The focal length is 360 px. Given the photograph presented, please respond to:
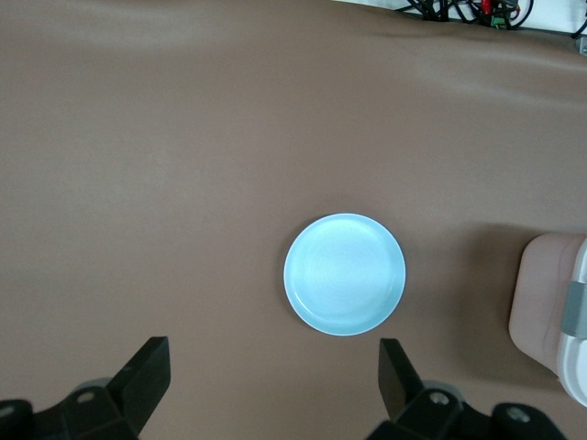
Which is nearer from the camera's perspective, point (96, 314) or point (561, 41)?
point (96, 314)

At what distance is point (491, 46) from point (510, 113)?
0.112 metres

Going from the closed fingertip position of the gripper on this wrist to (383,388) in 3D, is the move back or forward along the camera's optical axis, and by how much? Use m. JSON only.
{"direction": "back", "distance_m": 0.022}

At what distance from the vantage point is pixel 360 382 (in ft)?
1.833

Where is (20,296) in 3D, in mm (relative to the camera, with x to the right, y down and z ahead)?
(-406, 107, 518)

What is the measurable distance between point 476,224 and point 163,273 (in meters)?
0.496

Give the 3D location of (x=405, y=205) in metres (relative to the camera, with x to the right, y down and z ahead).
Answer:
(0.172, -0.029, 0.560)

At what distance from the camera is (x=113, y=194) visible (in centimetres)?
52.6

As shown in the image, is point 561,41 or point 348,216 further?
point 561,41

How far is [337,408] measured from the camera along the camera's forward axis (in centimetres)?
55.7

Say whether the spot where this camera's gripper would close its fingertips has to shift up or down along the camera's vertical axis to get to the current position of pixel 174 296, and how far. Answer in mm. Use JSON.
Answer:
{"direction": "down", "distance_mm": 48}

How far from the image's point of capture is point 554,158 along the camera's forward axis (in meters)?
0.577

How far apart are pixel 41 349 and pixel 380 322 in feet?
1.663

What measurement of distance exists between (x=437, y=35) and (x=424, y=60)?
0.155 feet

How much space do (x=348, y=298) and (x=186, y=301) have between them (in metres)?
0.246

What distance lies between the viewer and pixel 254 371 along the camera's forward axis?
0.546 meters

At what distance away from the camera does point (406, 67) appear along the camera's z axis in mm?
556

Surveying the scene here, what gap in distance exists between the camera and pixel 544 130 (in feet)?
1.886

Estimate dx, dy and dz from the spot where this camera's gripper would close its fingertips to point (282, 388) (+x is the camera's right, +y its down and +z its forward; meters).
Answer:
(-0.012, 0.193, 0.386)

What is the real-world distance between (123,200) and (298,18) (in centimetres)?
38.3

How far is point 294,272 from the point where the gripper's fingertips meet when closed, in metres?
0.377

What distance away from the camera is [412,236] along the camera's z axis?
56.2cm

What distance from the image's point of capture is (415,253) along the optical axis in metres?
0.563

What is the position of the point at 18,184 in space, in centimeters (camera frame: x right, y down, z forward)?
(-40.7, -5.7, 51.6)
